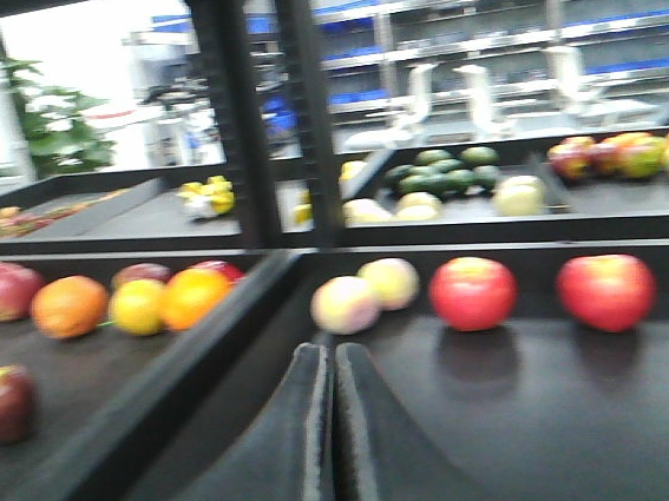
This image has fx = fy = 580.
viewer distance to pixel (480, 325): 0.73 m
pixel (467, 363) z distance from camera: 0.68 m
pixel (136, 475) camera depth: 0.52 m
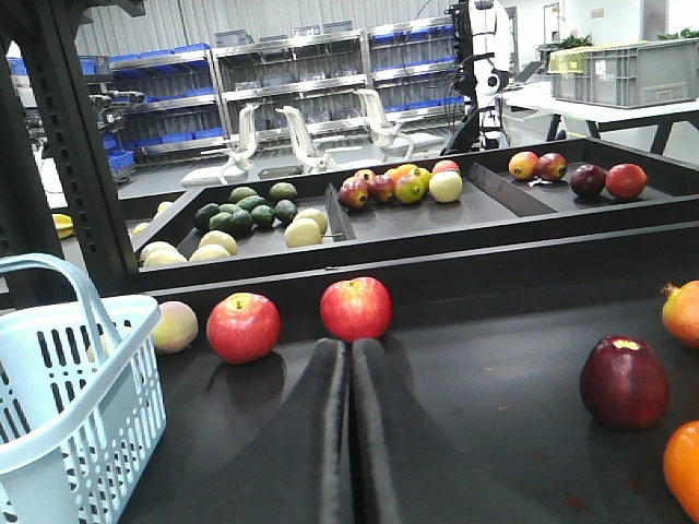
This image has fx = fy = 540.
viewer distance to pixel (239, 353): 0.71 m
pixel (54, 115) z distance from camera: 0.78 m
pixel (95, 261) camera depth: 0.85 m
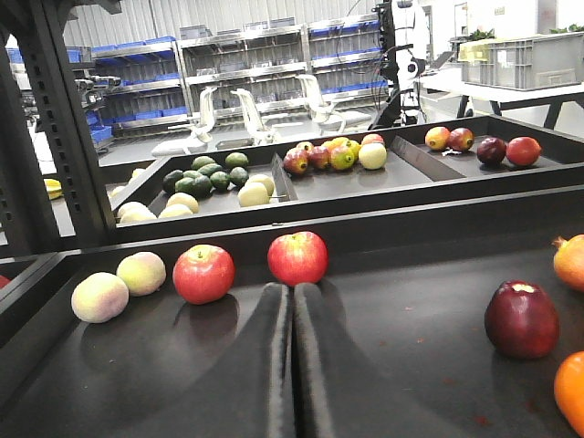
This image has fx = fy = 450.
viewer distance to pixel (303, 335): 0.09 m
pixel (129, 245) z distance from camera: 0.84 m
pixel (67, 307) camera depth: 0.77 m
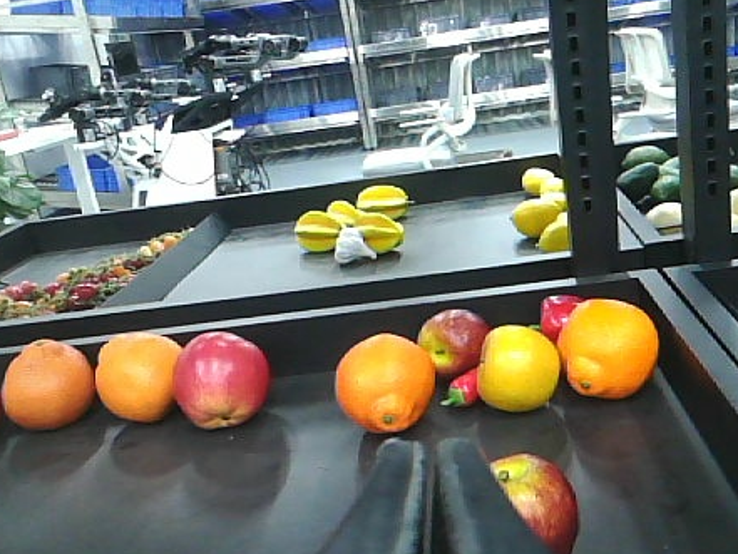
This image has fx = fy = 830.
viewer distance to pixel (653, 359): 0.74 m
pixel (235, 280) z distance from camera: 1.38 m
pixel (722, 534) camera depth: 0.55 m
